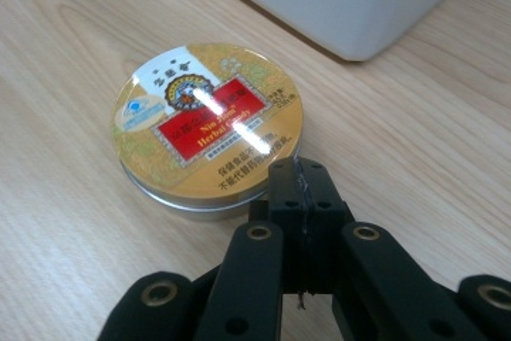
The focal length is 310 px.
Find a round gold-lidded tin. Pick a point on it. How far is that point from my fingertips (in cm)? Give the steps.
Where the fingertips would meet: at (287, 188), depth ≈ 11.2 cm
Round gold-lidded tin: at (207, 117), depth ≈ 11.8 cm
Ahead = object depth - fingertip depth = 11.8 - 11.2 = 0.6 cm
Right of the fingertips ≈ -3.0 cm
Down from the fingertips ≈ -2.7 cm
Total distance = sqrt(ahead^2 + right^2 + down^2) = sqrt(0.6^2 + (-3.0)^2 + (-2.7)^2) = 4.1 cm
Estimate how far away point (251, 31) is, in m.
0.17
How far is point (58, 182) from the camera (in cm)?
12.4
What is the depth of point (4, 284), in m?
0.11
